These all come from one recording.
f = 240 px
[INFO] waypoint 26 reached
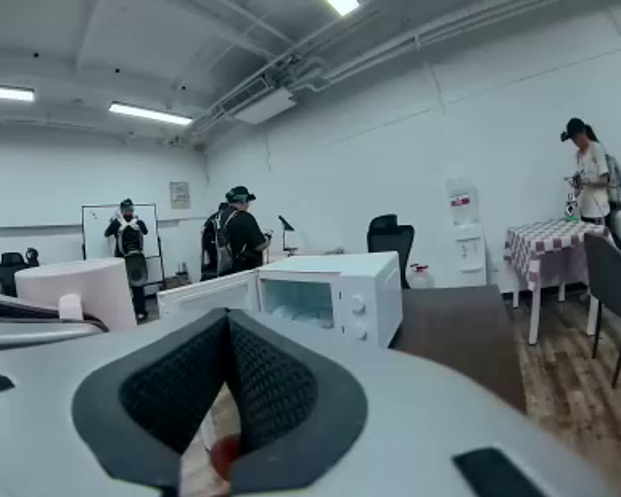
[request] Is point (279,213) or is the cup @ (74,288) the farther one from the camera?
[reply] point (279,213)
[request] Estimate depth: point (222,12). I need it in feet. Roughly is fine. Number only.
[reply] 6
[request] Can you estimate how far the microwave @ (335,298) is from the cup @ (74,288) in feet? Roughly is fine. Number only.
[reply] 2
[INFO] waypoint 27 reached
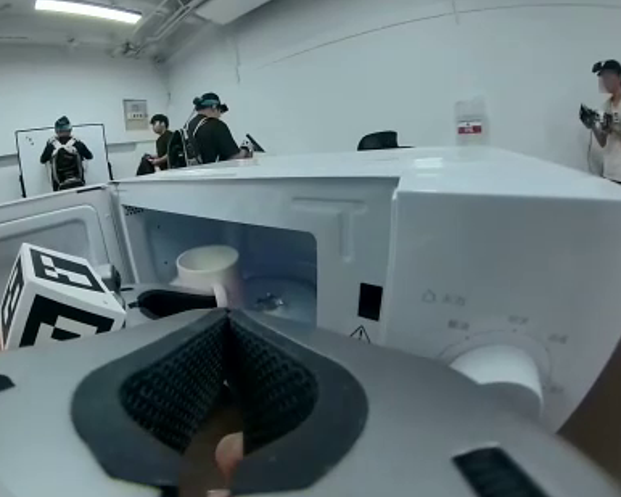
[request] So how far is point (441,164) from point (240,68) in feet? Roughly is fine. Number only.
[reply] 11
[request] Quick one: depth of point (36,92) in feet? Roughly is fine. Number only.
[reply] 5
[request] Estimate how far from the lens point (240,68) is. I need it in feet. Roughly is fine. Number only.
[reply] 8
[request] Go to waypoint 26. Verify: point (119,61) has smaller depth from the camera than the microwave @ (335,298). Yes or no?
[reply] no
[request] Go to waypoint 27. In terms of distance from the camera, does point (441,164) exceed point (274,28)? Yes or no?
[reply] no
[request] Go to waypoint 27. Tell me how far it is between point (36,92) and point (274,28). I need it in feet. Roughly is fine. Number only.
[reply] 11
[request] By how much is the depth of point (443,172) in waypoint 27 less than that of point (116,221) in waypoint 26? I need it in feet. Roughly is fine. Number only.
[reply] 8
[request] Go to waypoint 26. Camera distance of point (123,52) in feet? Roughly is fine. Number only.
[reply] 6
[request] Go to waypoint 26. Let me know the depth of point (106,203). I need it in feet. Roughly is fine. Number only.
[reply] 10
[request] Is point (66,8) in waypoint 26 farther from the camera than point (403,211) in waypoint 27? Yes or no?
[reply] yes
